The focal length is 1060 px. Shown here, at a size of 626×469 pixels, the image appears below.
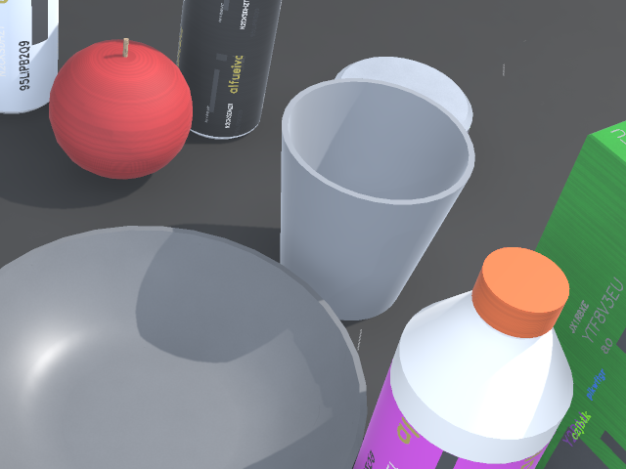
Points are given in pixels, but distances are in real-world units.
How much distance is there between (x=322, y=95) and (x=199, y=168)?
0.109 metres

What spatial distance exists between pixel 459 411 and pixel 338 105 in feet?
0.684

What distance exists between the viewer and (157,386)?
47.6cm

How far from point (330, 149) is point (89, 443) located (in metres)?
0.191

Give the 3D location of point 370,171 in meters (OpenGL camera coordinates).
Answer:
(0.030, 0.033, -0.550)

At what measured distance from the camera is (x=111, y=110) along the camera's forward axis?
1.728ft

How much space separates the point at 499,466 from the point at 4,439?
20.2 cm

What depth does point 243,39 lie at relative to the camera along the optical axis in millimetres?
565

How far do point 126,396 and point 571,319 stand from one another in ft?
0.644

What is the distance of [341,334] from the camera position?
0.473 m

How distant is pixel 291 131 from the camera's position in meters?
0.503

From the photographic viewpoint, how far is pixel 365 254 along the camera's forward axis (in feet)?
1.597

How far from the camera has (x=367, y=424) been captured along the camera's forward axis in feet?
1.597

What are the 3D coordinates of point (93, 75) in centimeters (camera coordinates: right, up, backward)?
(-11.1, 8.0, -53.1)

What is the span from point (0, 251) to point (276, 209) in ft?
0.487

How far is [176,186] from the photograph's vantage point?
1.904 ft

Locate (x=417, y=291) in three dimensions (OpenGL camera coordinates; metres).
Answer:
(0.055, -0.030, -0.555)

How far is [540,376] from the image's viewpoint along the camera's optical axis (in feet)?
1.187
